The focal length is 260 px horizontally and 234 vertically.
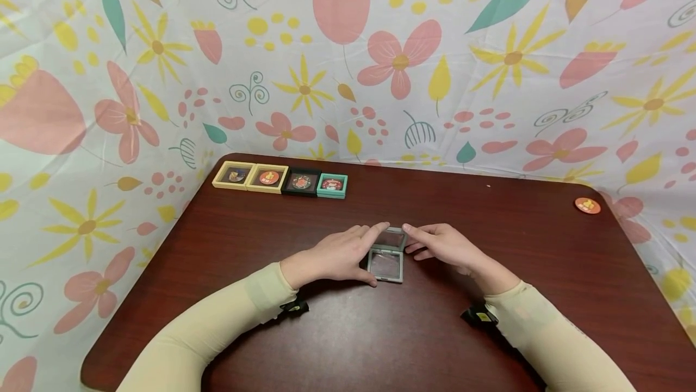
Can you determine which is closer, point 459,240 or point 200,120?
point 459,240

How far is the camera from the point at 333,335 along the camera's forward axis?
450 millimetres

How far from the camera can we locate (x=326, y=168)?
718mm

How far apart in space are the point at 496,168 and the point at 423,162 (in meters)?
0.183

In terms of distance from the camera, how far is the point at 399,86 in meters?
0.498

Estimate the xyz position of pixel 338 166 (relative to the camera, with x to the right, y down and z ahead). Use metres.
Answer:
(0.001, -0.095, 0.728)

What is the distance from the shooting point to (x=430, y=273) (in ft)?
1.973

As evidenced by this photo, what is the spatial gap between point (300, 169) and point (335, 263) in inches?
14.32

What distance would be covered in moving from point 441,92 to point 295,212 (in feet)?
1.378

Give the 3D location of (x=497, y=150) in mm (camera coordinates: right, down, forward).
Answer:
(363, -117, 590)

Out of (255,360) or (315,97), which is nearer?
(255,360)

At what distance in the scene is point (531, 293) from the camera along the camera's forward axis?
1.239 ft

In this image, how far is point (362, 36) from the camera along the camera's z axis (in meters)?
0.423

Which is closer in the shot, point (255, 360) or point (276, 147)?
point (255, 360)

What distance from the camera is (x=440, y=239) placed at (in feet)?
1.460

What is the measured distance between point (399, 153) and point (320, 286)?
1.305 feet

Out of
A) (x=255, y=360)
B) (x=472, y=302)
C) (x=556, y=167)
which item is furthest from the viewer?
(x=556, y=167)

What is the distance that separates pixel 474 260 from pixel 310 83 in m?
0.466

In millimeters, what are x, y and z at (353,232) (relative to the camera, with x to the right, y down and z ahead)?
(29, 78, 501)

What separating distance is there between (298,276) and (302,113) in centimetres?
39.3

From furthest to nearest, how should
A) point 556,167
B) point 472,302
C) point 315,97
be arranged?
point 556,167
point 315,97
point 472,302

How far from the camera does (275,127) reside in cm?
64.3

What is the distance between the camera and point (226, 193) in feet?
2.161
